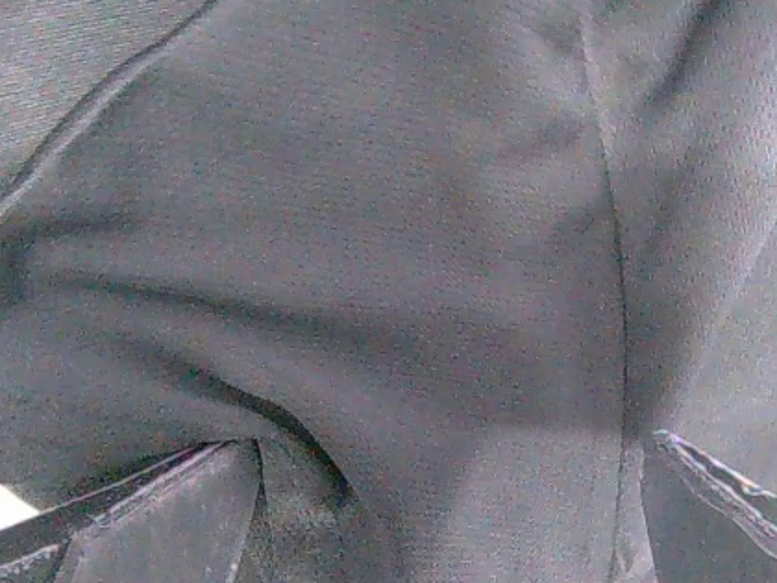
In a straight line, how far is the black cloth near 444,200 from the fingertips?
4.9 cm.
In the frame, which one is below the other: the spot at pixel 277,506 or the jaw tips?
The spot at pixel 277,506.
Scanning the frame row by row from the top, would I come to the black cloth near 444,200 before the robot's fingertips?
Yes.
